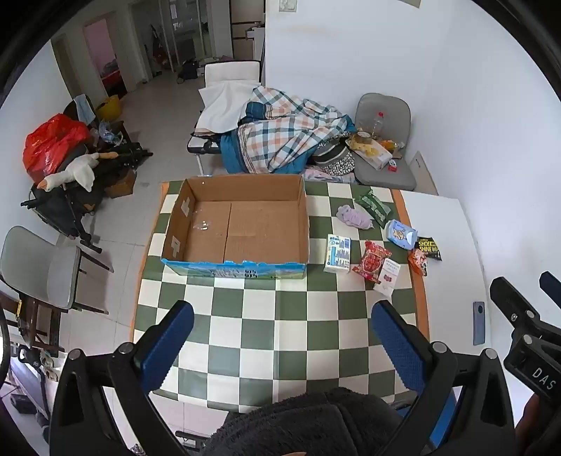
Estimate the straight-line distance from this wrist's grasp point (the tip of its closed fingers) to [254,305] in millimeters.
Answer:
420

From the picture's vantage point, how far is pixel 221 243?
58.7 centimetres

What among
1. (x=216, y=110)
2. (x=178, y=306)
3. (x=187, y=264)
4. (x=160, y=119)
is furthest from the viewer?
(x=160, y=119)

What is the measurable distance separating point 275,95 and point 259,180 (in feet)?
2.839

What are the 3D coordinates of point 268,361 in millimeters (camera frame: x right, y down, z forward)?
(-32, 297, 460)

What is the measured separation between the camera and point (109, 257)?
1313mm

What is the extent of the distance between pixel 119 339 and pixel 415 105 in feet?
8.389

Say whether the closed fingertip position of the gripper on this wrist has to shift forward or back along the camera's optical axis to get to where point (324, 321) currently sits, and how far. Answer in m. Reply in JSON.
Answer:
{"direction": "forward", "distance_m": 0.379}

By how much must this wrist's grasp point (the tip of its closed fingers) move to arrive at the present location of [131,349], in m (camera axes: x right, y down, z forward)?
(-0.063, 0.012, -0.065)

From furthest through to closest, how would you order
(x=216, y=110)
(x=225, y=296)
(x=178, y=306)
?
(x=216, y=110)
(x=225, y=296)
(x=178, y=306)

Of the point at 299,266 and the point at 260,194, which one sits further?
the point at 260,194

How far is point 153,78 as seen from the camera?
3030 millimetres

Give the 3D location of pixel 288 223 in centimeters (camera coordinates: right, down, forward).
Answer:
(1.9, -4.3, 62.0)

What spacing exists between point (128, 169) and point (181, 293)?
1755 mm

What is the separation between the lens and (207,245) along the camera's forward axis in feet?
1.913

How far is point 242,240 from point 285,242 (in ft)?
0.388

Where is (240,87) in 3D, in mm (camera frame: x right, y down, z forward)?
(-278, -995, 1145)

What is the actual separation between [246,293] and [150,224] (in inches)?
52.44

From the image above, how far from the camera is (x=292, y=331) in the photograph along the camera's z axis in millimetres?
497

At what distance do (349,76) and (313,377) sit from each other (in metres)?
1.436

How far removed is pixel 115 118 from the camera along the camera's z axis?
2266 millimetres

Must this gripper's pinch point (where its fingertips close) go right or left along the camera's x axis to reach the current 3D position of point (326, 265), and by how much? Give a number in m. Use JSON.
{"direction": "right", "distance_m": 0.112}

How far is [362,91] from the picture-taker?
3.387 feet

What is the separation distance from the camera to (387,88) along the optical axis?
97.5cm

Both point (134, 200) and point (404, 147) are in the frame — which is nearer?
point (404, 147)

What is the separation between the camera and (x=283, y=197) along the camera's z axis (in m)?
0.643

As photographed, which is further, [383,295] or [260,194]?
[260,194]
